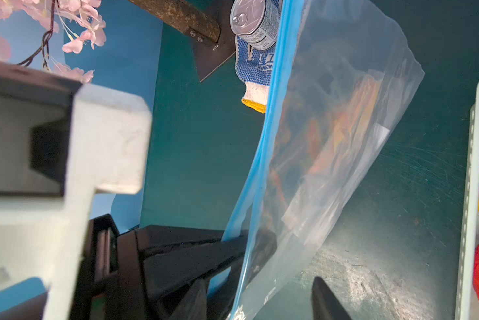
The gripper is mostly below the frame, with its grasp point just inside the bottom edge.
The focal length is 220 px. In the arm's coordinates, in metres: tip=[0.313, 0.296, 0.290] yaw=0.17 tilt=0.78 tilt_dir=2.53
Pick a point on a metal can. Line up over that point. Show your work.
Metal can: at (255, 19)
Going straight down, the gripper lands at: (365, 216)
Offset right in the picture ≈ -0.145 m
Offset up in the picture ≈ 0.293 m
Picture right, in the arm's axes = (cos(yaw), sin(yaw)) = (cos(0.17), sin(0.17)) = (0.986, 0.169)
Picture up, in the arm's axes = (-sin(yaw), cos(yaw)) = (-0.169, 0.986)
Move = offset right · picture right + offset up · picture up = -0.145 · (0.986, 0.169) + 0.293 · (-0.169, 0.986) = (-0.192, 0.264) m
Goal = tip + move = (0.313, 0.296) + (-0.192, 0.264) = (0.121, 0.560) m
Length of the move = √((-0.192)² + 0.264²) = 0.326 m
Lined up before moving (within 0.02 m)? 0.326 ≥ 0.02, so no
